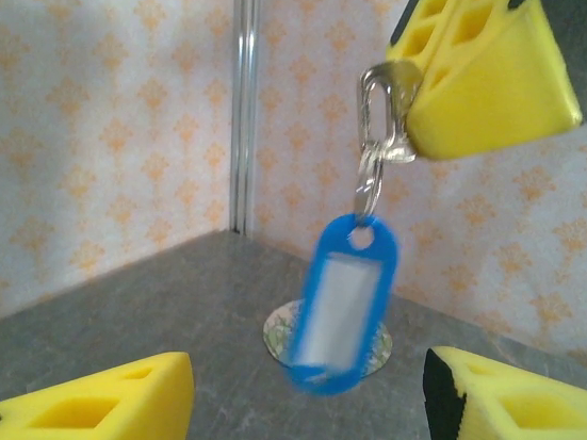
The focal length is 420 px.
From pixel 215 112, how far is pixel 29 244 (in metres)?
0.403

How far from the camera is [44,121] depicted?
22.68 inches

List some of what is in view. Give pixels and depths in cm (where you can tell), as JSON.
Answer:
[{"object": "keys", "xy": [395, 149], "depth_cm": 10.6}, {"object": "blue tag", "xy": [338, 306], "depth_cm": 10.7}, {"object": "keyring", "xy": [372, 103]}]

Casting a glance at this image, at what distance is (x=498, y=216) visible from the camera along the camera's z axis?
651 millimetres

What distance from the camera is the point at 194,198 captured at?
0.847 metres

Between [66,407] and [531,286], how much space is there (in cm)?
71.2

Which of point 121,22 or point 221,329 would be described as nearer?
point 221,329

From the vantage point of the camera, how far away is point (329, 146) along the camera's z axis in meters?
0.793

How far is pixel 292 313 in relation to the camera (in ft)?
2.071

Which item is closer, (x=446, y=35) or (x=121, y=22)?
(x=446, y=35)

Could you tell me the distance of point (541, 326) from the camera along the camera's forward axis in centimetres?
65.4

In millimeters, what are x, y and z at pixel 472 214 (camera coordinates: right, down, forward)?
(291, -9, 673)

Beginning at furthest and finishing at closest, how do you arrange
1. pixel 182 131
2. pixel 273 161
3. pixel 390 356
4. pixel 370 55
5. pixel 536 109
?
pixel 273 161 → pixel 182 131 → pixel 370 55 → pixel 390 356 → pixel 536 109

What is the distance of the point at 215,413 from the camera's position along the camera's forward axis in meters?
0.452

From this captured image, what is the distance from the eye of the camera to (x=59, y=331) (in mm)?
558

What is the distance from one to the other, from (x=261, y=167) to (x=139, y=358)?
48.7 cm

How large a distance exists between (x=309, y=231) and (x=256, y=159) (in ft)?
0.636

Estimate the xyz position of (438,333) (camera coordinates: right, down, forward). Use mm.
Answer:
(215, 169, 616)
